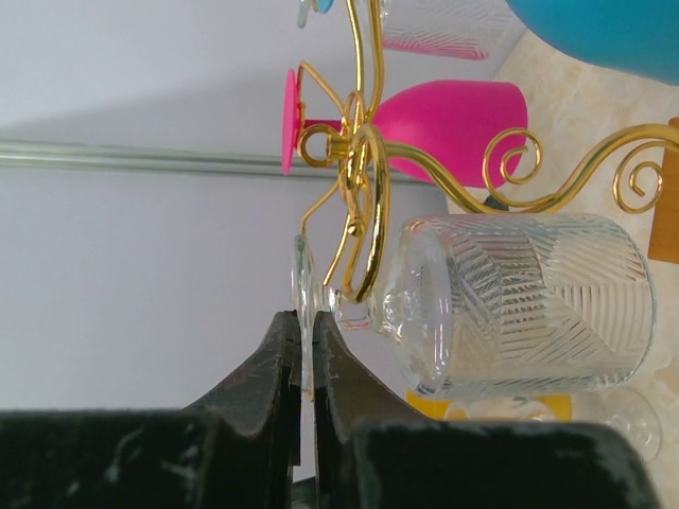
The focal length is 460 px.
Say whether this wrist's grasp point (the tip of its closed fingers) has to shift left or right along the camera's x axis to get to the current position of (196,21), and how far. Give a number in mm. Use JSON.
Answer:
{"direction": "left", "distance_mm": 170}

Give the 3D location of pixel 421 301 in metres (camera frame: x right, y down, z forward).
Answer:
(0.027, 0.015, 0.150)

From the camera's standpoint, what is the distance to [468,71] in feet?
2.238

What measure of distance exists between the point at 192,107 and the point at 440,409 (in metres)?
0.560

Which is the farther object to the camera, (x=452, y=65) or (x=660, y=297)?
(x=452, y=65)

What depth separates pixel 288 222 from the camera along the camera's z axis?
0.814m

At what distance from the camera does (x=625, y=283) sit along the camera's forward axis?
14.2cm

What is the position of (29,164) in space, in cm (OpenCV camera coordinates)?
(-52.5, -15.2, 74.7)

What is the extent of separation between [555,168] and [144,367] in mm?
625

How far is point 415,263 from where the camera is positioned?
0.512 ft

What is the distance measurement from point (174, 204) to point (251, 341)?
0.276 metres

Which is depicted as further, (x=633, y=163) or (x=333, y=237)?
(x=333, y=237)

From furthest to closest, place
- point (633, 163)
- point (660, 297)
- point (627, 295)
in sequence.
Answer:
point (633, 163)
point (660, 297)
point (627, 295)

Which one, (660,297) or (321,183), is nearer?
(660,297)

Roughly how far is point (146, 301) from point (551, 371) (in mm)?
674

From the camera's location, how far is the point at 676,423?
0.402 metres

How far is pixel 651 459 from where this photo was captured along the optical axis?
423 millimetres

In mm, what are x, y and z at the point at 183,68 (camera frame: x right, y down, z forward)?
(-221, -262, 635)

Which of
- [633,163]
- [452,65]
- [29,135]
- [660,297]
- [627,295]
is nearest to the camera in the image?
[627,295]

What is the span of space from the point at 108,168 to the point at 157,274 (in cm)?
21.3

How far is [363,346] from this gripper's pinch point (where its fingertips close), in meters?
0.621

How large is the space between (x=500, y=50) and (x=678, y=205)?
36.6 centimetres

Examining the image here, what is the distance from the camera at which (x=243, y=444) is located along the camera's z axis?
1.64 inches

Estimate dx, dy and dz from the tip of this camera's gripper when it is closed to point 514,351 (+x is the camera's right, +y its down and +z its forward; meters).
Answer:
(0.065, 0.009, -0.004)

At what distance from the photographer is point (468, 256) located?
14.6cm

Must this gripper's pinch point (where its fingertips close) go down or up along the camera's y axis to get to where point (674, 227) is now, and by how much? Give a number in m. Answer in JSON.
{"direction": "up", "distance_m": 0.044}

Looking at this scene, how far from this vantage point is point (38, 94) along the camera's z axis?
2.128 feet
